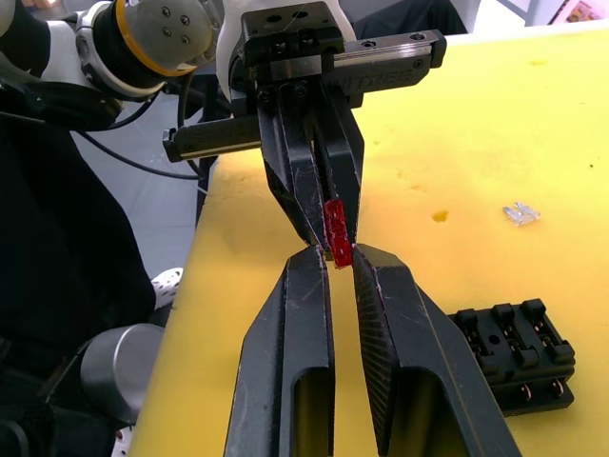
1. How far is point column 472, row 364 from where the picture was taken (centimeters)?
6.2cm
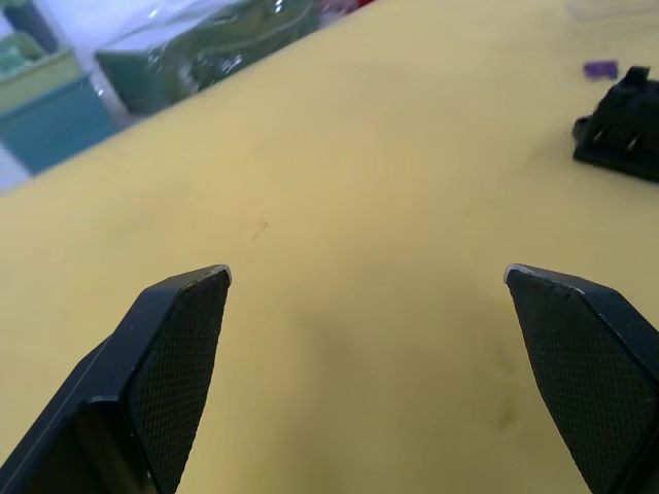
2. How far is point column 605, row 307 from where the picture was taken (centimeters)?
7.1cm
